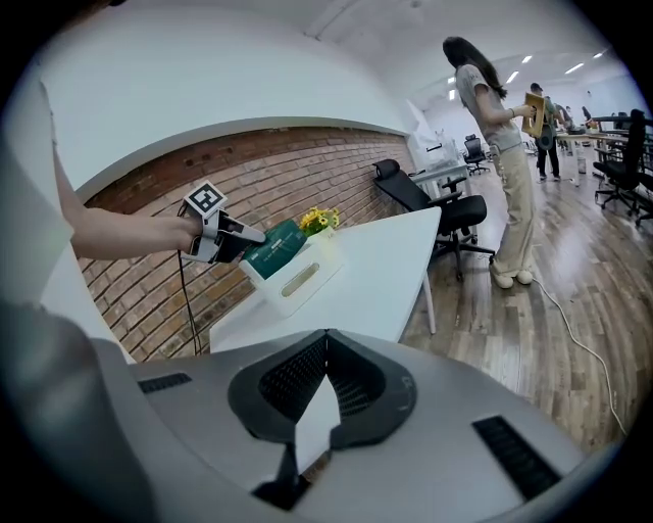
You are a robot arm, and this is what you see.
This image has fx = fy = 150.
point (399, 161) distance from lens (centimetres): 183
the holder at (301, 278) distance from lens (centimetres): 36
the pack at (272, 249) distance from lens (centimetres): 33
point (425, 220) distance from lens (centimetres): 45
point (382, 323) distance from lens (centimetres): 21
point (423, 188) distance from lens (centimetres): 234
